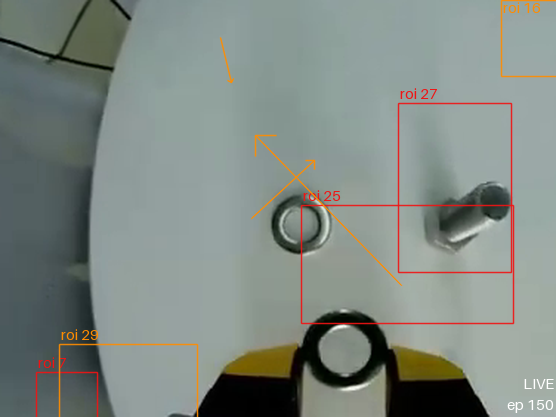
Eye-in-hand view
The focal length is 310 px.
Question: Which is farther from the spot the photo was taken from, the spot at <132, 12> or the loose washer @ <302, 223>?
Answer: the spot at <132, 12>

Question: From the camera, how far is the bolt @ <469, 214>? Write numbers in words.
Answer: twelve centimetres

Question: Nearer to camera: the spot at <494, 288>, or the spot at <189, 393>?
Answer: the spot at <494, 288>

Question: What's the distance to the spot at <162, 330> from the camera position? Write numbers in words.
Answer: nineteen centimetres

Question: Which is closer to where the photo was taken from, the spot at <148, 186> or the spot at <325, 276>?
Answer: the spot at <325, 276>

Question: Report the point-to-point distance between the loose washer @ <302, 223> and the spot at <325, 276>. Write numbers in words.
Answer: three centimetres

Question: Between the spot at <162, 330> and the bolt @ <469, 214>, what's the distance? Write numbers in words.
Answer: twenty centimetres

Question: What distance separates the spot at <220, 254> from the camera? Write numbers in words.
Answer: twenty centimetres

